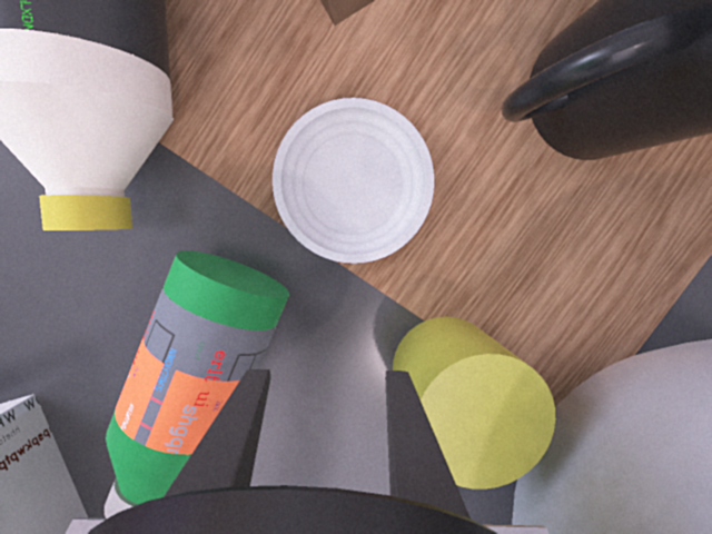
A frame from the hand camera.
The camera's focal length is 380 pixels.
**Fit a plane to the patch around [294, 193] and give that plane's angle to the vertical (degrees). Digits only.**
46

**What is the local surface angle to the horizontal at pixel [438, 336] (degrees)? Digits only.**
90

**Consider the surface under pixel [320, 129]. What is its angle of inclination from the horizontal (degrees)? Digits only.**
45

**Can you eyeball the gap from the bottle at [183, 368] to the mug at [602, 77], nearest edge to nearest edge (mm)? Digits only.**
117

